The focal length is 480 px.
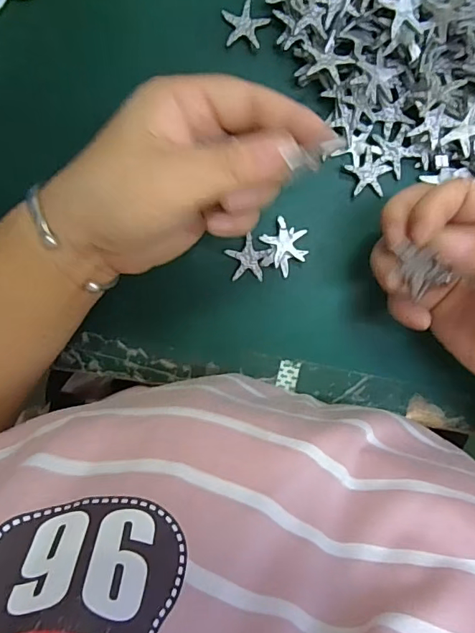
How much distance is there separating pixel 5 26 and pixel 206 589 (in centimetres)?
30.5

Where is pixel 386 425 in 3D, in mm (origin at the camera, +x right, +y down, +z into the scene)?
(77, 56, 248)

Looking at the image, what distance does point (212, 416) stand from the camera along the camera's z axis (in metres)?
0.191

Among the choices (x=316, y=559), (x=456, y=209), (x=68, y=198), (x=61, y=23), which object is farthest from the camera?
(x=61, y=23)

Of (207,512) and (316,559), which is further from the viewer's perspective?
(316,559)

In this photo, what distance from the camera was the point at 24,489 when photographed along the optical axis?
0.150 metres

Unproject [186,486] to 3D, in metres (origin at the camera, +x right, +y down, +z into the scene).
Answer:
(-0.017, 0.056, 0.156)

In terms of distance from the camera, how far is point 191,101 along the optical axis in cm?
19.8

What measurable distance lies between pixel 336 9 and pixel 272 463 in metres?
0.245

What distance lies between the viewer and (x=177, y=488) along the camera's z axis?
0.505 feet

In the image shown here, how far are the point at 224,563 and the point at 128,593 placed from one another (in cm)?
3.5

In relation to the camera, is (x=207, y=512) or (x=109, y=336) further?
(x=109, y=336)

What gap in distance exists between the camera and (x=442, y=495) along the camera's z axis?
0.669ft

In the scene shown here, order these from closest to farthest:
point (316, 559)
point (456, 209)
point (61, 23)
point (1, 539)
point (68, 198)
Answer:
1. point (1, 539)
2. point (316, 559)
3. point (68, 198)
4. point (456, 209)
5. point (61, 23)

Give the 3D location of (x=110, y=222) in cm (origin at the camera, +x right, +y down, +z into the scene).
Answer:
(-5.2, -3.9, 19.7)

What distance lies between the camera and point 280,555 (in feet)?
0.544

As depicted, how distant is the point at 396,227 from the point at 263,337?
10.6 centimetres

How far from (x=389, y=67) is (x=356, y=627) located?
27.6cm

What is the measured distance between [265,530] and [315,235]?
0.602ft

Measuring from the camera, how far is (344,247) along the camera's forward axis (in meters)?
0.298

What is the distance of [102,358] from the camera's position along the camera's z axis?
11.72 inches

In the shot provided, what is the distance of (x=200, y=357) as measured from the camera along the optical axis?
30.2 centimetres
